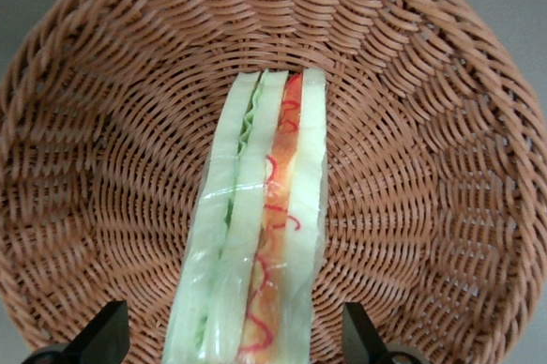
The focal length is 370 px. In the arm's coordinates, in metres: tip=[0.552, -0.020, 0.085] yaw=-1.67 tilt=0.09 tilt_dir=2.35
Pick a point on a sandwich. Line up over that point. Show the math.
Sandwich: at (254, 261)
Going straight down, the gripper lands at: (238, 307)
Error right in the picture ≈ 0.011 m
Error up in the picture ≈ 0.034 m
Picture right, in the arm's axes = (cos(yaw), sin(yaw)) = (cos(-1.67), sin(-1.67)) = (-0.099, -0.995)
Picture up, in the arm's axes = (-sin(yaw), cos(yaw)) = (0.995, -0.099)
Move = error right · picture right + error up · picture up = 0.011 · (-0.099, -0.995) + 0.034 · (0.995, -0.099) = (0.033, -0.014) m
New position = tip + move = (0.552, -0.020) + (0.033, -0.014) = (0.585, -0.034) m
Length of the move = √(0.033² + (-0.014)²) = 0.036 m
Lined up to begin with (within 0.02 m)? 0.036 ≥ 0.02, so no
